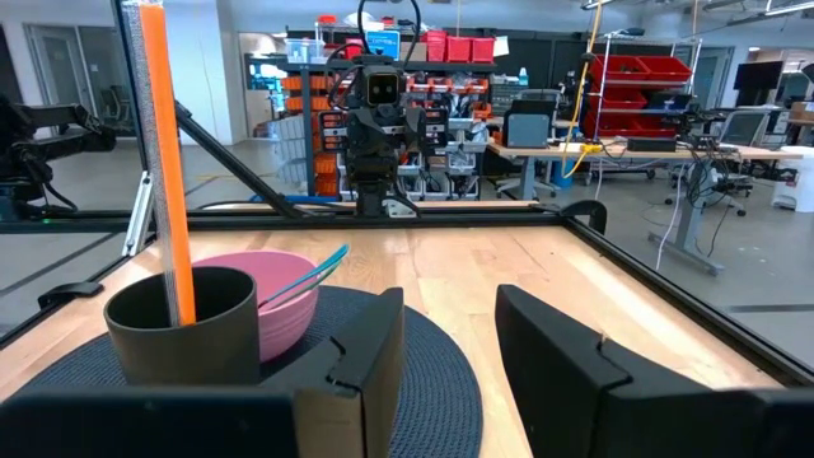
(1) What's the hand-relative offset to the thin orange stick located at (x=168, y=144)?
(A) left by 104 mm, up by 32 mm and forward by 64 mm
(B) left by 104 mm, down by 32 mm and forward by 64 mm
(C) right by 104 mm, up by 32 mm and forward by 64 mm
(D) right by 104 mm, down by 32 mm and forward by 64 mm
Solution: A
(2) What's the vertical misalignment between the gripper heading and the black cup located at (x=201, y=354), seen in the wrist cam?
(A) down by 77 mm
(B) up by 77 mm
Solution: A
(3) Which way is the black cup located at (x=201, y=354) from the gripper, left or right?
(A) right
(B) left
Solution: B
(4) Please estimate how far the black cup located at (x=201, y=354) lies ahead of the gripper tips along its pointing axis.
(A) 40 mm
(B) 77 mm
Solution: B
